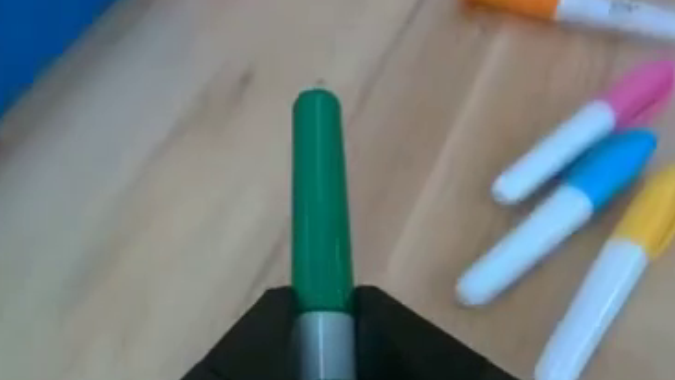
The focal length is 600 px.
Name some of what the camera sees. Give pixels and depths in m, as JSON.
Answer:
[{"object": "green-capped marker", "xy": [318, 192], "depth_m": 0.109}, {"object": "white barrel", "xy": [323, 360], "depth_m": 0.092}]

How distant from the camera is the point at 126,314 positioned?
0.168 m

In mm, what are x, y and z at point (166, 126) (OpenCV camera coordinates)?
(-61, -22, 207)

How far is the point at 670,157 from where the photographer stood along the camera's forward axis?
8.38 inches

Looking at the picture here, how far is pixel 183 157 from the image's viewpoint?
0.656ft

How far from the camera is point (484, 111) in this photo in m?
0.219

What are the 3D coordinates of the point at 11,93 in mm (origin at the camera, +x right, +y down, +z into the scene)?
(-119, -36, 207)

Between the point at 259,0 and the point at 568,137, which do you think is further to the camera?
the point at 259,0

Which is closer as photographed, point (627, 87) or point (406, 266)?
point (406, 266)

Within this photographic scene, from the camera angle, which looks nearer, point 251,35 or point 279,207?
point 279,207

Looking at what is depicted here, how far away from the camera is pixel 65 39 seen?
222 millimetres

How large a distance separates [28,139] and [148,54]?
2.19 inches

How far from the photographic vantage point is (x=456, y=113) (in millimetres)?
218

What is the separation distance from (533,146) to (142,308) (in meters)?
0.139

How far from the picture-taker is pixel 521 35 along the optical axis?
24.2 centimetres

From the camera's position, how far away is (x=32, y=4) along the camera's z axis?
195 mm

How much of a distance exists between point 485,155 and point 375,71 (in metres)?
0.052

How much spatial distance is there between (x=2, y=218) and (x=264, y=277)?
88 mm
